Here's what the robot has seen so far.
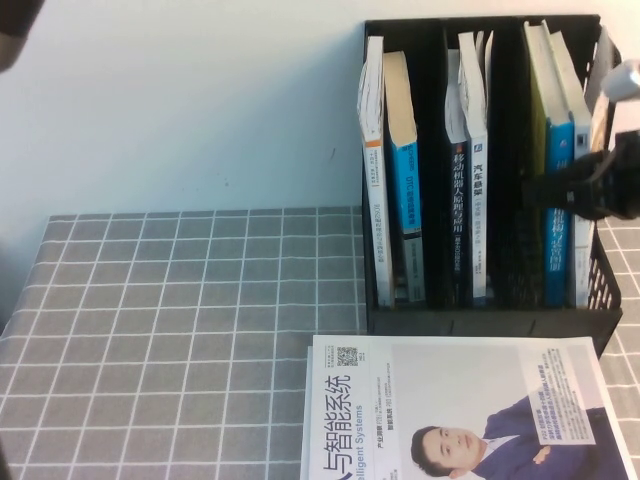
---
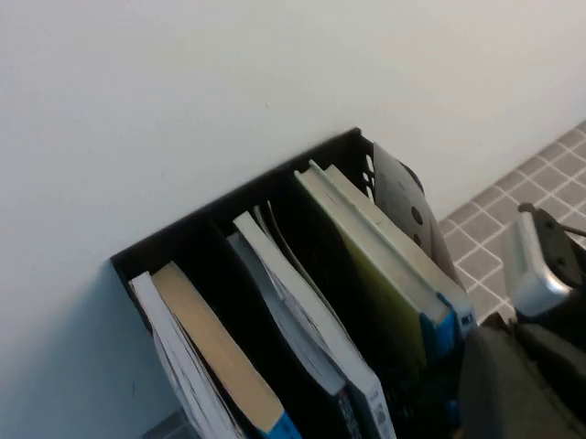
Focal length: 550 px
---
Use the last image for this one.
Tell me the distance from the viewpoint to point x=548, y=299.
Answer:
About 31.0 centimetres
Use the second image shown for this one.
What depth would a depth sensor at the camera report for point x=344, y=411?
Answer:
About 39.6 centimetres
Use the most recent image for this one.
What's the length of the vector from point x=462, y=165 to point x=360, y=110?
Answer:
About 23.2 centimetres
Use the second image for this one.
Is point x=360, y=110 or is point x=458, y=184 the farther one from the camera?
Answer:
Point x=458, y=184
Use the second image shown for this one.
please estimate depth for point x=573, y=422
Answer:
About 7.5 centimetres
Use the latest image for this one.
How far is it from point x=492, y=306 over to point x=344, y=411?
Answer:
About 41.7 centimetres
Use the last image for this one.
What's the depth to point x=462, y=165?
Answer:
About 69.4 centimetres
